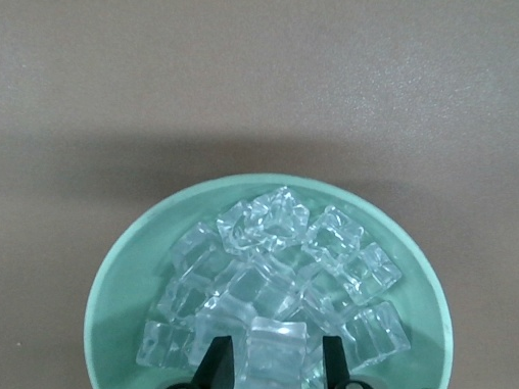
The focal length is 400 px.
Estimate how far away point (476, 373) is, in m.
0.199
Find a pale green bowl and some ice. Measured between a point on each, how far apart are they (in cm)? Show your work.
Pale green bowl: pixel (133, 274), depth ≈ 15.4 cm
Ice: pixel (164, 347), depth ≈ 16.9 cm
Offset in the image plane ≈ 3.5 cm
Depth offset = 16.9 - 15.4 = 1.5 cm
Total distance = sqrt(offset in the image plane^2 + depth offset^2) = sqrt(3.5^2 + 1.5^2) = 3.8 cm
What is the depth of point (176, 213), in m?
0.142
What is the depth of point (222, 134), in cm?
17.9
